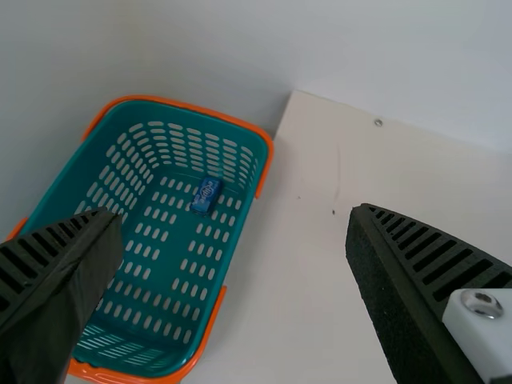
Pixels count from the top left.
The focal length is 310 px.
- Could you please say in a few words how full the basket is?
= Nearly empty
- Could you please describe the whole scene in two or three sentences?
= A teal plastic basket with an orange rim sits on the left, with a small blue item inside it. To its right is a plain white surface, with a pale wall behind. Dark, ridged gripper fingers show at the left and right edges of the photo.
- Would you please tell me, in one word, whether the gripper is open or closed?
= Open
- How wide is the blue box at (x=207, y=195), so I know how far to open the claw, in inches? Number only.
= 1.6
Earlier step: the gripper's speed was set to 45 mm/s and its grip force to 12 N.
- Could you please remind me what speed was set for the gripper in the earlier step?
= The gripper's speed was set to 45 mm/s.
